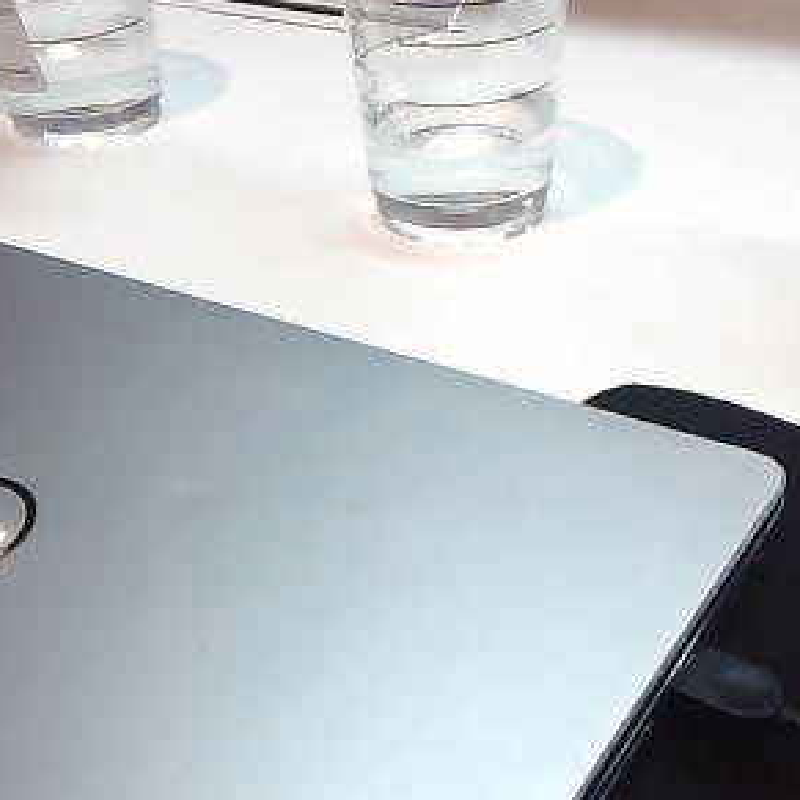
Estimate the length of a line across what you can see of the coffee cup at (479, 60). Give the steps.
Real span ≈ 6.8 cm
Opposite edges: (353, 60), (556, 60)
Apparent span = 556 - 353 = 203 px
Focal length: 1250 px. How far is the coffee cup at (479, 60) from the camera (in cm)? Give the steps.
Distance from the camera = focal length · real span / apparent span = 1250 · 6.8 / 203 = 41.9 cm
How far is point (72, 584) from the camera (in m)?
0.275
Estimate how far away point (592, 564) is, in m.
0.272
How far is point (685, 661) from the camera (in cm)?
25.4
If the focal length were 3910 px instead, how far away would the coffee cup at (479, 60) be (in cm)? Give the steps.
Distance from the camera = focal length · real span / apparent span = 3910 · 6.8 / 203 = 131.0 cm
